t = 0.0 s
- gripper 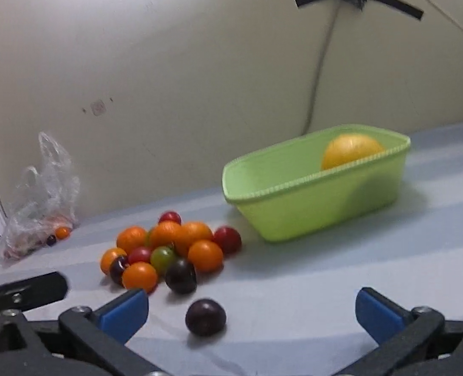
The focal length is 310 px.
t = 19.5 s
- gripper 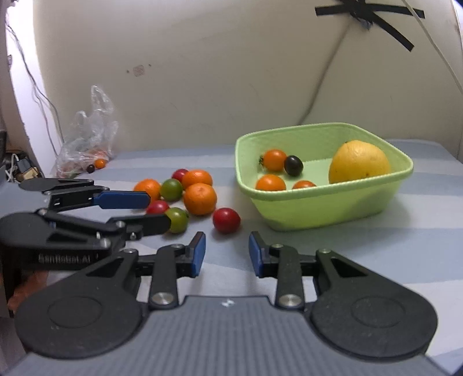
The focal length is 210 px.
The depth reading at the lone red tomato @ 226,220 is 195 millimeters.
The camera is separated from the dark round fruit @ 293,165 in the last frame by 255 millimeters.
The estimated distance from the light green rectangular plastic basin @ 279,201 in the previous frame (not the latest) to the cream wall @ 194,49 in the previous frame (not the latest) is 369 millimeters.
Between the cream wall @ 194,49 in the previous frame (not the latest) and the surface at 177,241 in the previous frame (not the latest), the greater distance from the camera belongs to the cream wall @ 194,49 in the previous frame (not the latest).
